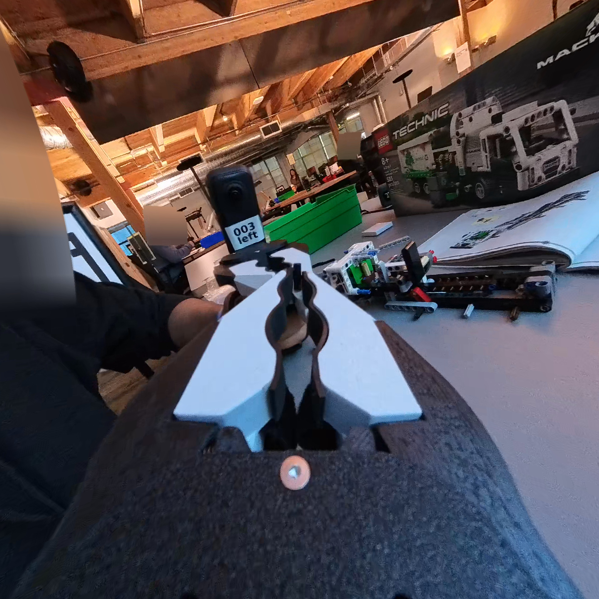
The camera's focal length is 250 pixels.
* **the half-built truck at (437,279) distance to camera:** 264 millimetres
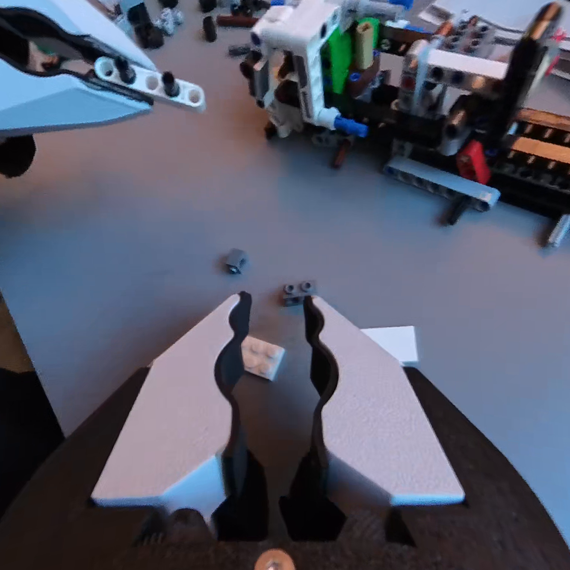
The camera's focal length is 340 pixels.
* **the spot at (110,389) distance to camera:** 169 millimetres
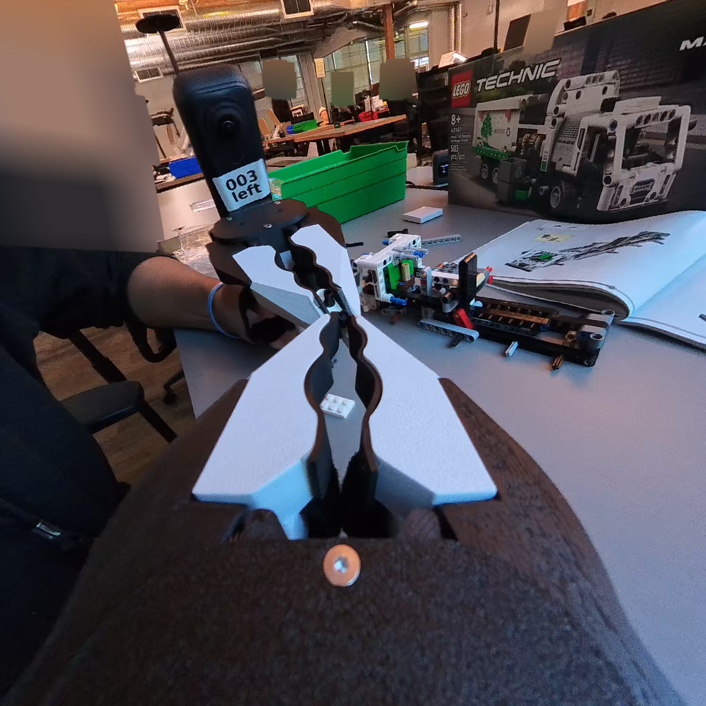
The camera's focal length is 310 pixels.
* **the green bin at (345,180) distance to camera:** 568 millimetres
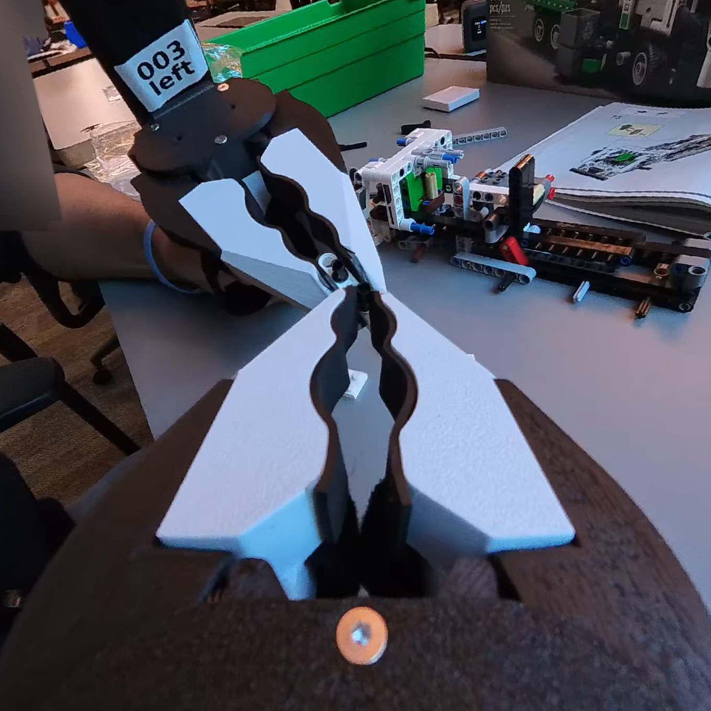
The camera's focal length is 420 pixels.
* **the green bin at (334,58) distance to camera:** 523 millimetres
